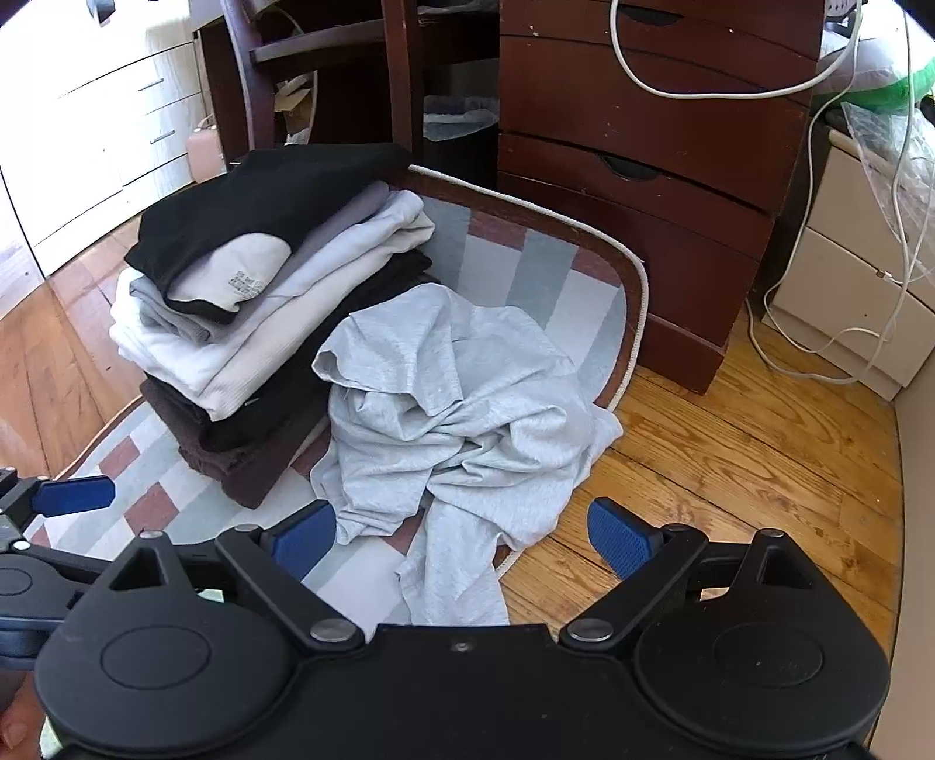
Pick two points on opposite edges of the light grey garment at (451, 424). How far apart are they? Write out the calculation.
Actual size ≈ 28.7 cm
Edge pixels: (384, 535), (520, 310)
Size in pixels = √((520 − 384)² + (535 − 310)²) = 263 px
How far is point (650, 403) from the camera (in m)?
0.536
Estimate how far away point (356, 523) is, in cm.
41.9
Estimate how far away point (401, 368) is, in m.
0.365
